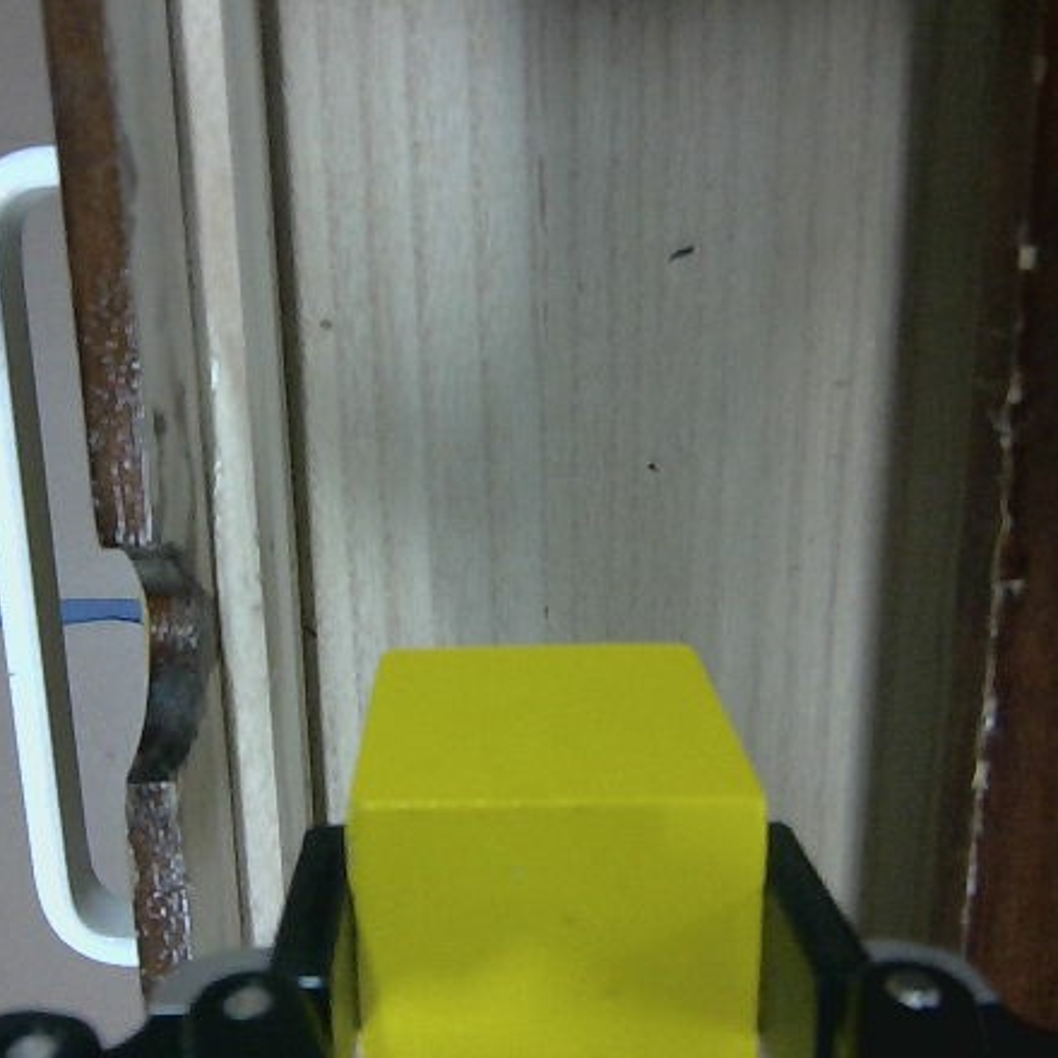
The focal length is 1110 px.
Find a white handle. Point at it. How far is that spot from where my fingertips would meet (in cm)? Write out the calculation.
Where the fingertips would meet: pixel (545, 885), depth ≈ 16.0 cm
White handle: pixel (92, 919), depth ≈ 23.5 cm
Ahead = object depth − fingertip depth = 23.5 − 16.0 = 7.5 cm
Right of the fingertips ≈ -8.9 cm
Down from the fingertips ≈ 3.4 cm
Straight-line distance = √(ahead² + right² + down²) = √(7.5² + (-8.9)² + 3.4²) = 12.1 cm
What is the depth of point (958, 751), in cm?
16.9
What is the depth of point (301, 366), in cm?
23.6
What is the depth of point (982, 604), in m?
0.162
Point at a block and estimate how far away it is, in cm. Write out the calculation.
Pixel: (556, 828)
Edge pixels: (349, 852), (763, 852)
Size in pixels = 763 − 349 = 414 px
Physical size ≈ 4.8 cm
Distance = focal length × physical size ÷ size in pixels = 1110 × 4.8 ÷ 414 = 12.9 cm
